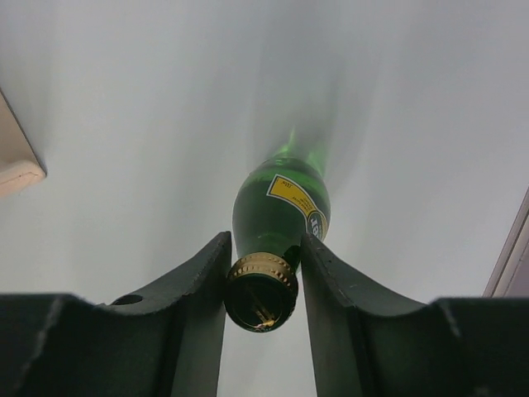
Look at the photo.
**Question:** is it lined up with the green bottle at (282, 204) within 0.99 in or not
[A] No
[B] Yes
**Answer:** [B]

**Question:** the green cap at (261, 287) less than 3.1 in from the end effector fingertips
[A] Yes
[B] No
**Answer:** [A]

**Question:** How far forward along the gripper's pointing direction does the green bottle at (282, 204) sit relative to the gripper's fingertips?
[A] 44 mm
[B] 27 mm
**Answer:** [B]

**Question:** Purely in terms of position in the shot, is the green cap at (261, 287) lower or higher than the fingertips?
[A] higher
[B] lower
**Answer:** [B]

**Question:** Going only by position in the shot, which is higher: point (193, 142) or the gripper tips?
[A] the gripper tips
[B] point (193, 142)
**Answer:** [B]

